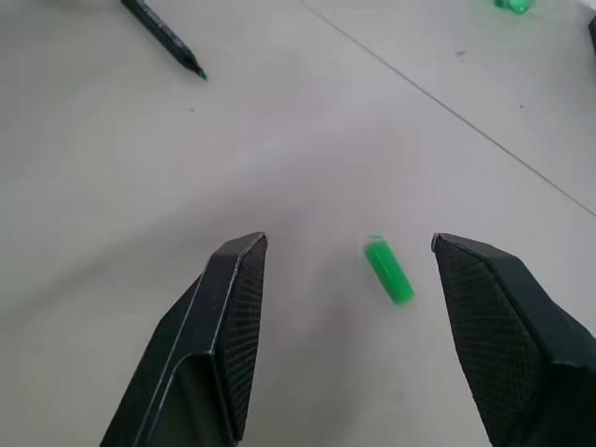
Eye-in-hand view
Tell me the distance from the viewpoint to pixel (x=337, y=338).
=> 135 millimetres
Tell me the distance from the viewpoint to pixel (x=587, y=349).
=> 56 millimetres
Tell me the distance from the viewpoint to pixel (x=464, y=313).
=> 82 millimetres
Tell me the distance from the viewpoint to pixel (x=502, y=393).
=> 66 millimetres
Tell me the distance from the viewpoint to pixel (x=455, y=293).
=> 88 millimetres
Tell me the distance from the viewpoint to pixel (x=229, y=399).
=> 63 millimetres
